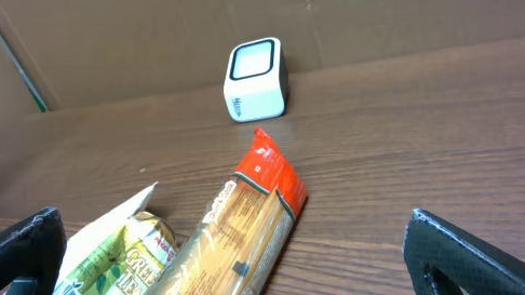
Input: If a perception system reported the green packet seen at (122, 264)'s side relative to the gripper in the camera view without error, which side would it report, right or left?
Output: left
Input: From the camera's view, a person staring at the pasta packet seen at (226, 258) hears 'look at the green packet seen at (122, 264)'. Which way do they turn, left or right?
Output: left
